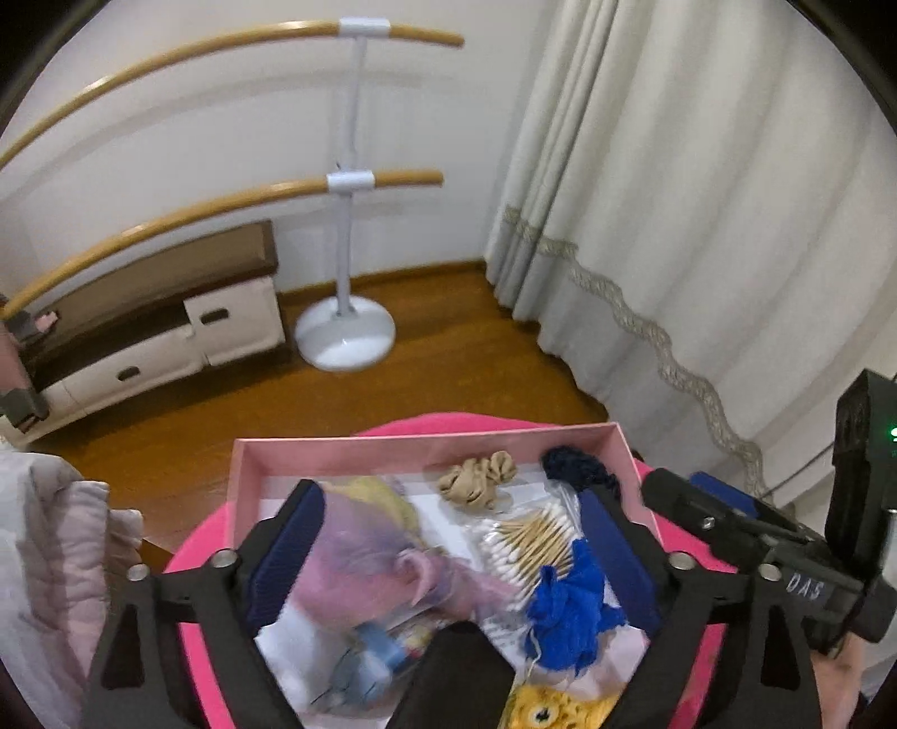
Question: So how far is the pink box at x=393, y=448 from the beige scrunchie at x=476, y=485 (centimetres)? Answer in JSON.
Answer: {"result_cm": 7.7}

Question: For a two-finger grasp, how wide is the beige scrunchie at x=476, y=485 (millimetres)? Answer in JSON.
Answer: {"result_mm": 49}

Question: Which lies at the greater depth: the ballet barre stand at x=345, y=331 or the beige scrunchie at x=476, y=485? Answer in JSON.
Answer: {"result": "ballet barre stand"}

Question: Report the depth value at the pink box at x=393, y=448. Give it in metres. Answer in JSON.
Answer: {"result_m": 0.301}

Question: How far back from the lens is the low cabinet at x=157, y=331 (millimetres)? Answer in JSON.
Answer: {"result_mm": 829}

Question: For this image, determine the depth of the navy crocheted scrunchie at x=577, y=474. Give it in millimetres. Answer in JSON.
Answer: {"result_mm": 325}

